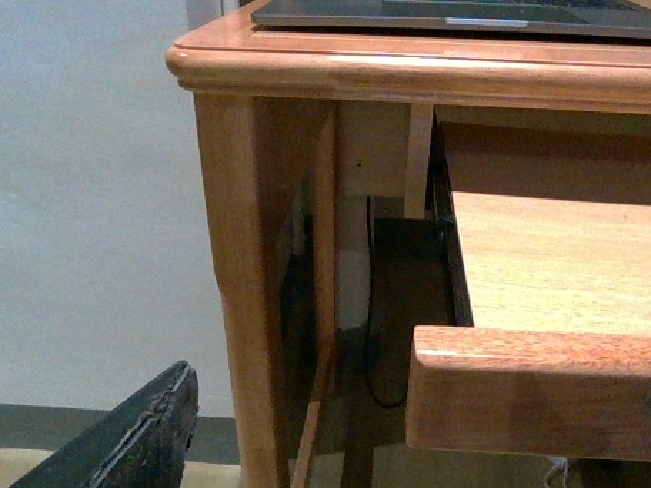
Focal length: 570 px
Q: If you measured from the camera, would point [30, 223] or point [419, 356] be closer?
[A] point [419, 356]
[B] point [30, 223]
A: A
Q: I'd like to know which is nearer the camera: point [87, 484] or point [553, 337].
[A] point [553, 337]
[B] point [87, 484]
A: B
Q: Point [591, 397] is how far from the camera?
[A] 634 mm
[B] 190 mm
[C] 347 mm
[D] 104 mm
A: B
